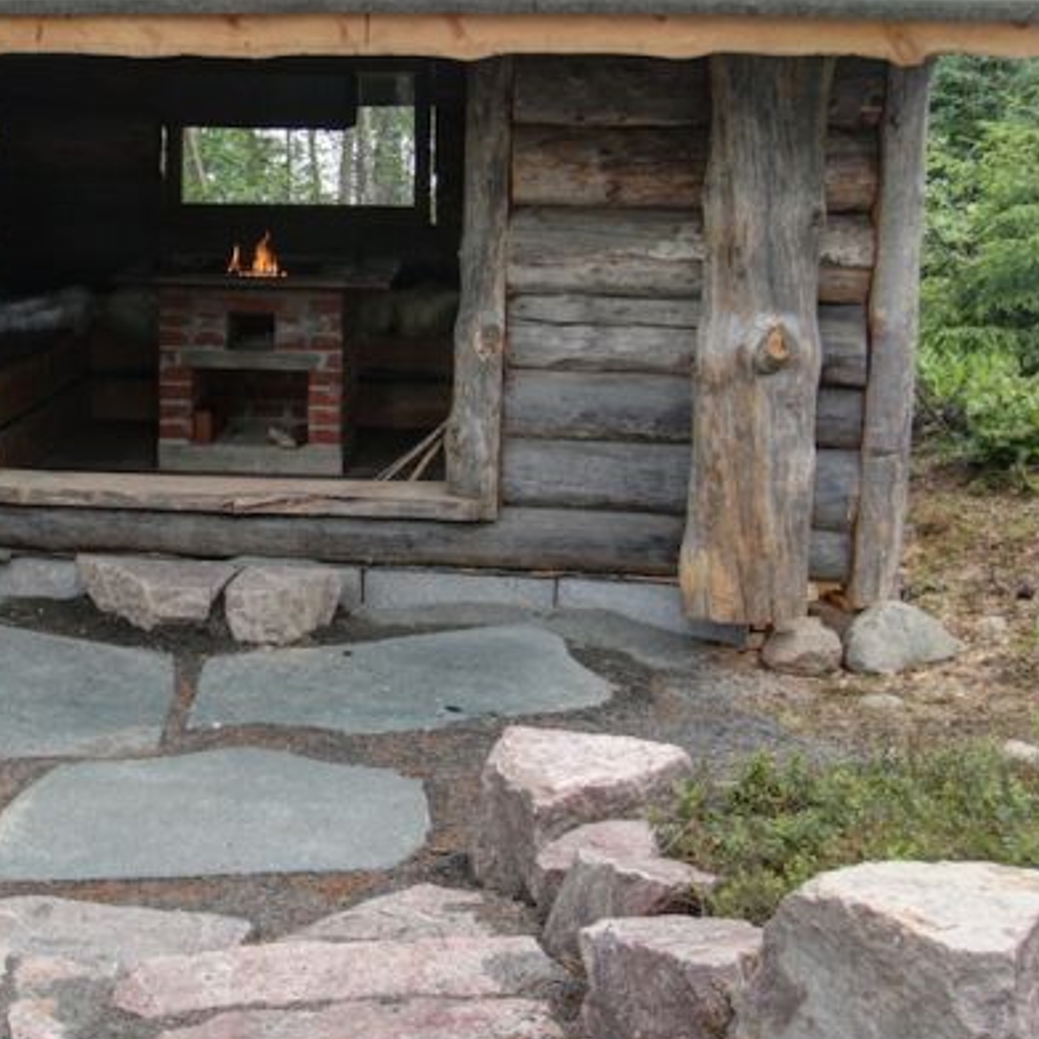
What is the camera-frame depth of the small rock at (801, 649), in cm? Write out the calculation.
Edge pixels: (759, 650), (843, 650)
Real size across the view ≈ 30.9 cm
Size in the image = 843 - 759 = 84 px
Focal length ≈ 1910 px
Depth = focal length * real size / size in the image = 1910 * 30.9 / 84 = 702.6 cm
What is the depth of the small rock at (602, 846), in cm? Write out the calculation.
Edge pixels: (526, 884), (653, 826)
Real size across the view ≈ 32.5 cm
Size in the image = sqrt((653 - 526)^2 + (884 - 826)^2) = 140 px
Depth = focal length * real size / size in the image = 1910 * 32.5 / 140 = 443.4 cm
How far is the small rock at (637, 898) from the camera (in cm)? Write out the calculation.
Edge pixels: (542, 941), (710, 875)
Real size across the view ≈ 38.6 cm
Size in the image = sqrt((710 - 542)^2 + (941 - 875)^2) = 180 px
Depth = focal length * real size / size in the image = 1910 * 38.6 / 180 = 409.6 cm
